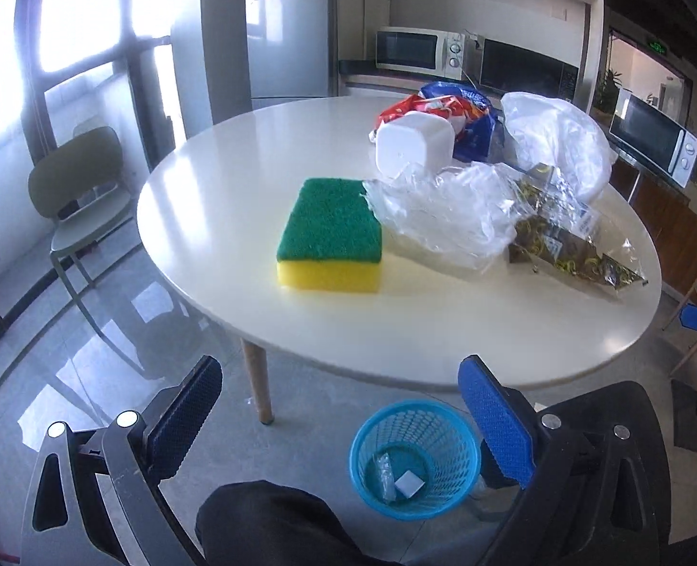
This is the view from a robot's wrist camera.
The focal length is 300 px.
Input: Could you estimate how far point column 451, row 336 is from the camera?
(A) 27 cm (B) 7 cm (C) 54 cm (D) 14 cm
Output: D
Input: Could you estimate how far point column 340, row 285 is from the camera?
(A) 7 cm (B) 16 cm
Output: B
Input: Could you estimate how far point column 264, row 99 is from the camera?
(A) 61 cm (B) 128 cm
Output: B
